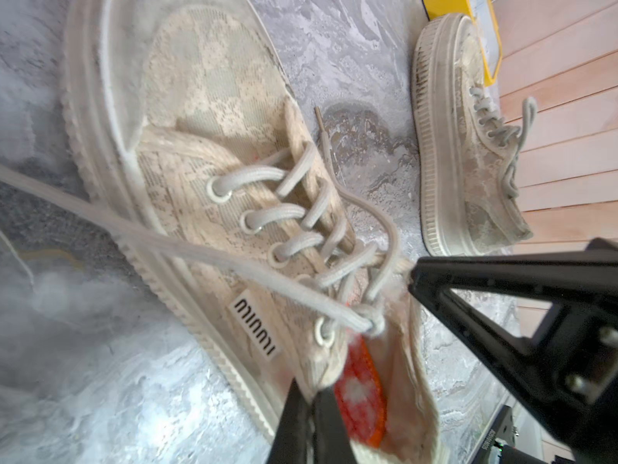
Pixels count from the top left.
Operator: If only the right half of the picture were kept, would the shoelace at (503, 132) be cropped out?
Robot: no
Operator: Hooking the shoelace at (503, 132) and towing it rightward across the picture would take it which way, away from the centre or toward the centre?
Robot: away from the centre
